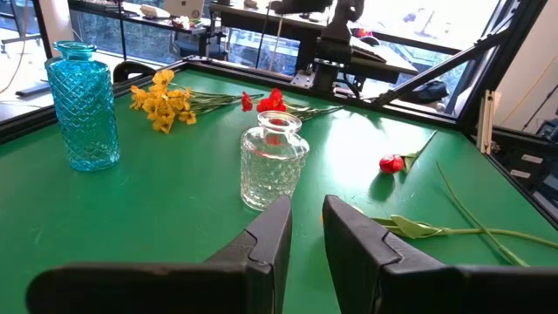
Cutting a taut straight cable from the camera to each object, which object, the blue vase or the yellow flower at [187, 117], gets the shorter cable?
the blue vase
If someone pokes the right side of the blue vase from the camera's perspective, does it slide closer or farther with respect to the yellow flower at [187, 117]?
farther
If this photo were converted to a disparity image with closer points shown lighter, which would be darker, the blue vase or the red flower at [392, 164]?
the red flower
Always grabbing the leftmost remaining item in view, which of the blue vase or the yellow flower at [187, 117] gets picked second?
the yellow flower
